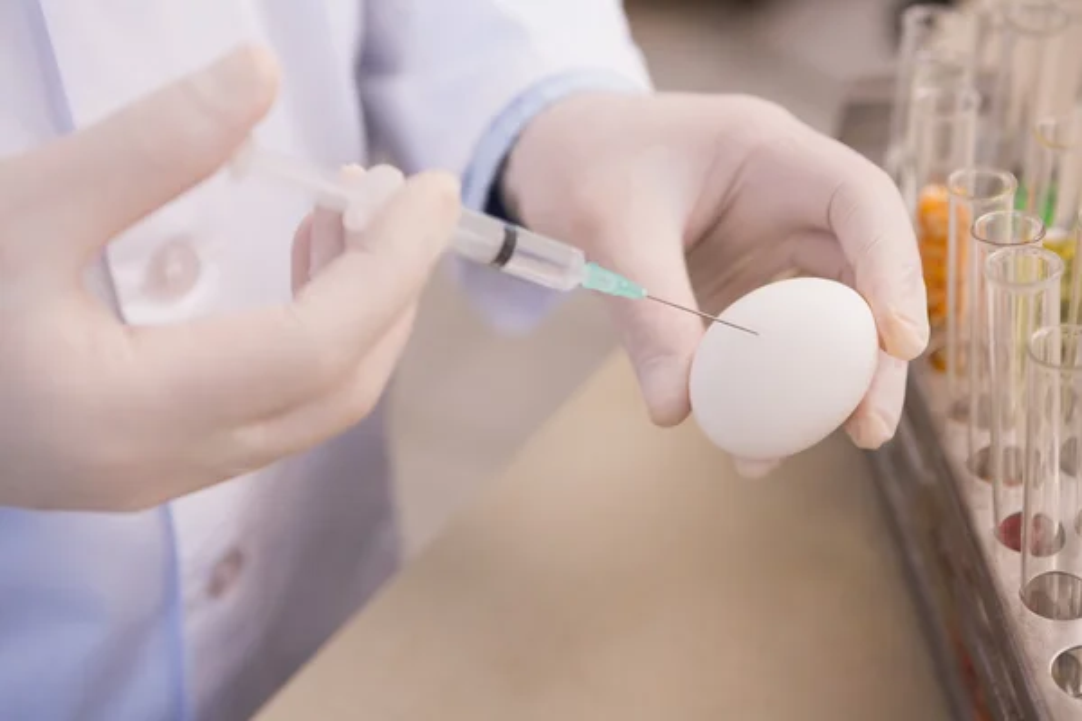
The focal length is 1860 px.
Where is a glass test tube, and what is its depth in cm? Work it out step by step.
Location: (1007, 370)
Endpoints: (1003, 543), (1025, 247)
Apparent span = √((1025 − 1003)² + (543 − 247)²) = 297 px
Actual span ≈ 7.6 cm
Distance = focal length × actual span / apparent span = 1860 × 7.6 / 297 = 47.6 cm
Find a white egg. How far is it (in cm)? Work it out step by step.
Location: (783, 368)
Endpoints: (707, 435), (862, 300)
Apparent span = √((862 − 707)² + (435 − 300)²) = 206 px
Actual span ≈ 5.2 cm
Distance = focal length × actual span / apparent span = 1860 × 5.2 / 206 = 47.0 cm
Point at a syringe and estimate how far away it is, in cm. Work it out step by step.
Location: (471, 235)
Endpoints: (237, 155), (752, 332)
Apparent span = √((752 − 237)² + (332 − 155)²) = 545 px
Actual span ≈ 13.9 cm
Distance = focal length × actual span / apparent span = 1860 × 13.9 / 545 = 47.4 cm
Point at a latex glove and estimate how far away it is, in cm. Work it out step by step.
Location: (720, 224)
Endpoints: (522, 137), (926, 314)
Apparent span = √((926 − 522)² + (314 − 137)²) = 441 px
Actual span ≈ 12.5 cm
Distance = focal length × actual span / apparent span = 1860 × 12.5 / 441 = 52.7 cm
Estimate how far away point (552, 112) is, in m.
0.565
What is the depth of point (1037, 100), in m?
0.599
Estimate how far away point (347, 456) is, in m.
0.625
